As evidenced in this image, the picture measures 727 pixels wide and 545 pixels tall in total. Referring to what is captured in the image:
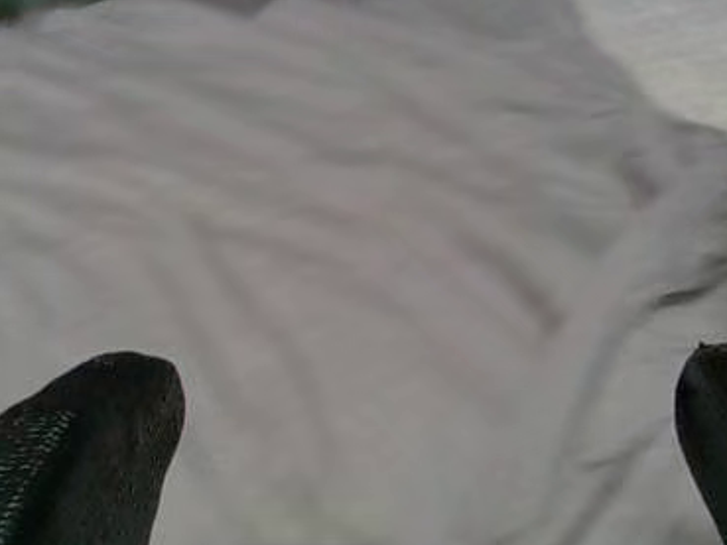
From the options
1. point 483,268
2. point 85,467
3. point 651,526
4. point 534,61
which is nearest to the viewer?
point 85,467

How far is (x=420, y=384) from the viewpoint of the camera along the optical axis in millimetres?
466

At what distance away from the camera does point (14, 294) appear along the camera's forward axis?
587mm

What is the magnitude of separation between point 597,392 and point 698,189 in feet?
0.632

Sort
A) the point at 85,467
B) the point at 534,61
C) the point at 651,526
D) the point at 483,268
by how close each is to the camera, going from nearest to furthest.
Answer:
the point at 85,467 < the point at 651,526 < the point at 483,268 < the point at 534,61

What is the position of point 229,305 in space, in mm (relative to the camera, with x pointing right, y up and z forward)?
(-93, -24, 552)

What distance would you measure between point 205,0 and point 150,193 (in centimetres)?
43.7

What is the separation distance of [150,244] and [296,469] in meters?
0.265

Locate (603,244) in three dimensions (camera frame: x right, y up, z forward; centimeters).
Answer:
(16.1, 1.8, 53.1)

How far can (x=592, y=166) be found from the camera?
645 mm

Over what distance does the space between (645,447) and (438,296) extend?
194 mm

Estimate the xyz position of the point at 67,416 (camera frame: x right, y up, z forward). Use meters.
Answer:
(-0.029, -0.014, 0.078)

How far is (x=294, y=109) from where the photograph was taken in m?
0.807

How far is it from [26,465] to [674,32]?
964 millimetres

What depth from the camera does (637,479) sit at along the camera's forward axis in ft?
1.180

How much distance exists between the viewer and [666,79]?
82.5cm

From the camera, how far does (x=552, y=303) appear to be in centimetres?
49.2

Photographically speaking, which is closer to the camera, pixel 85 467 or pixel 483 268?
pixel 85 467

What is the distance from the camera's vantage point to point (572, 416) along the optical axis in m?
0.388

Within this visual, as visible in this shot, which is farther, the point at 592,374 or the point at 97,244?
the point at 97,244

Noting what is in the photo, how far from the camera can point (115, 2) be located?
1.048 m

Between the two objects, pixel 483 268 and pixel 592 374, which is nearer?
pixel 592 374

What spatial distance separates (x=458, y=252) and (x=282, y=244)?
0.443 feet
